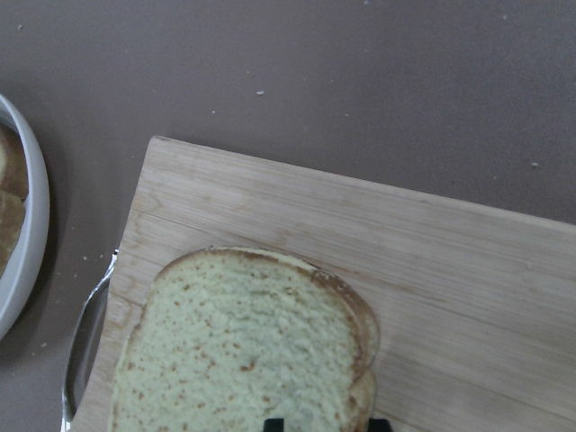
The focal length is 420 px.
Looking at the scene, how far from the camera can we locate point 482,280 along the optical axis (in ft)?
0.51

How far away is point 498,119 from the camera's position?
0.18 meters

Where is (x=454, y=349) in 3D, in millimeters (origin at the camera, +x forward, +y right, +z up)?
(156, 62, -51)

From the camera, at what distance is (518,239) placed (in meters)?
0.15

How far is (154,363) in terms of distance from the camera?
6.59 inches

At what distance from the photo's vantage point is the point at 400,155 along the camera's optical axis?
0.19 metres

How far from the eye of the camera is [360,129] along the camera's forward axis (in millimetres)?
198

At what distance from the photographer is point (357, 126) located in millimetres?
199

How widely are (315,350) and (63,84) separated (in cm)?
24.9

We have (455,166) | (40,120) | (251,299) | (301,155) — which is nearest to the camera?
(251,299)

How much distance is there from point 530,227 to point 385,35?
111 millimetres

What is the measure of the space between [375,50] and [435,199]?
0.08 m

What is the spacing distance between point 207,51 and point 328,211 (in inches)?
4.96

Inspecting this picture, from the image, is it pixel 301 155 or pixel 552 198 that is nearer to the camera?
pixel 552 198

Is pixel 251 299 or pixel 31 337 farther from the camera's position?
pixel 31 337

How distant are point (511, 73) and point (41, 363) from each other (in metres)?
0.30

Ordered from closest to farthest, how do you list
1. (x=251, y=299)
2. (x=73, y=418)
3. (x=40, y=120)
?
(x=251, y=299) → (x=73, y=418) → (x=40, y=120)

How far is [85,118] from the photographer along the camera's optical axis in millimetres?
267

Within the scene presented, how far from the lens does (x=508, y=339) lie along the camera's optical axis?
15.0 centimetres

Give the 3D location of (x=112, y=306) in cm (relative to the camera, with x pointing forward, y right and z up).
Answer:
(21.6, -9.2, -4.8)

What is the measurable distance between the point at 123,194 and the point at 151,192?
0.134 ft

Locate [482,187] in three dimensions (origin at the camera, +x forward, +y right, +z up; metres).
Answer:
(0.175, 0.081, 0.011)

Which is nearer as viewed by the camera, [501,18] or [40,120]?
[501,18]
